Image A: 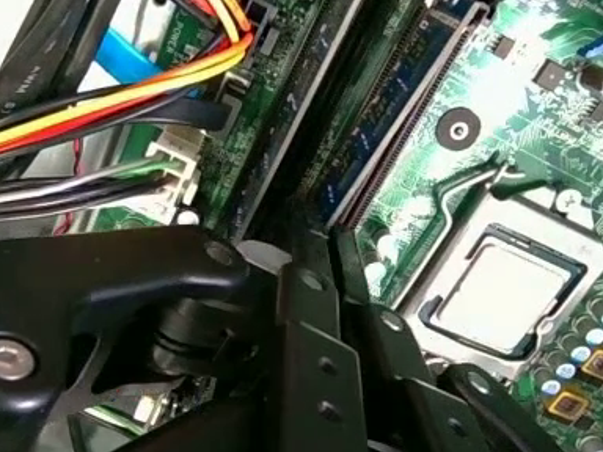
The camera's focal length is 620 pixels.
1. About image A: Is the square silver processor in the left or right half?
right
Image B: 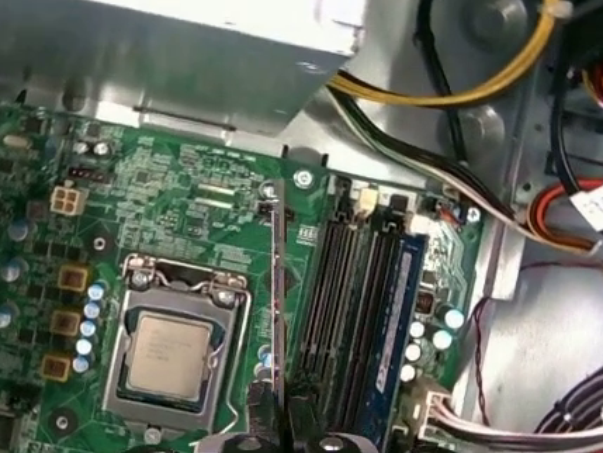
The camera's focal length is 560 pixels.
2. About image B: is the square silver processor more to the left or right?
left
